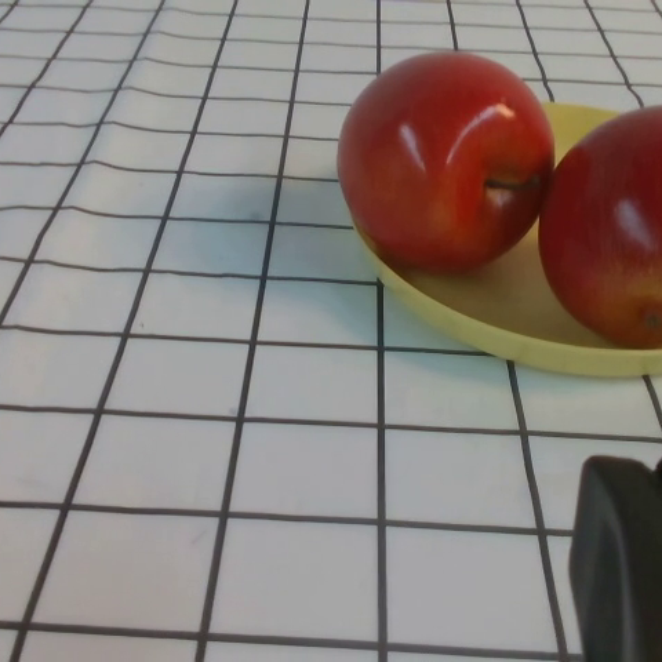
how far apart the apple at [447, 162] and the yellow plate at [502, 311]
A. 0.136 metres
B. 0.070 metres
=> B. 0.070 metres
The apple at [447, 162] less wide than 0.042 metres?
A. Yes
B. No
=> B. No
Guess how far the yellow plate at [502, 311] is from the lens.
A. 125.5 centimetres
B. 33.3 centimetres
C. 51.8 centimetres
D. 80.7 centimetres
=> B. 33.3 centimetres
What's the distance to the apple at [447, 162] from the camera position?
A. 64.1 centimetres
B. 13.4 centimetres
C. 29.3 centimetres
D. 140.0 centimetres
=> C. 29.3 centimetres
